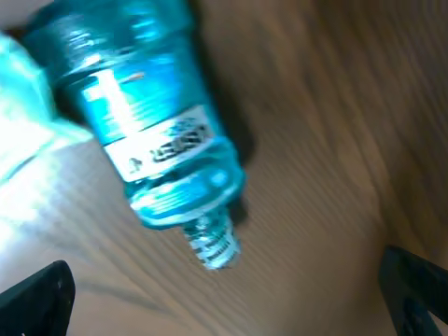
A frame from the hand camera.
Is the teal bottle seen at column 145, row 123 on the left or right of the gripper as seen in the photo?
left
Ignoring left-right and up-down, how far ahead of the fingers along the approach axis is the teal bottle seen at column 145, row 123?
3 inches
